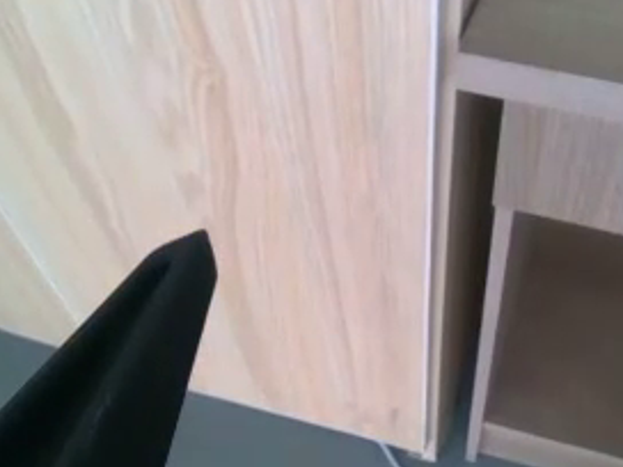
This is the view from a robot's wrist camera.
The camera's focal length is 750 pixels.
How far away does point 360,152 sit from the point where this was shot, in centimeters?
I'd estimate 56.7 cm.

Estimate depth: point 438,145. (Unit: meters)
Point 438,145 sits about 0.538 m away.

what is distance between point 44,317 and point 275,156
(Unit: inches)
approx 21.6 in

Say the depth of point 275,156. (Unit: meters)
Roughly 0.606 m from the viewpoint.

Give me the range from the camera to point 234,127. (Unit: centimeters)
Maybe 59.7 cm.

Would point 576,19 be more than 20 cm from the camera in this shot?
Yes.

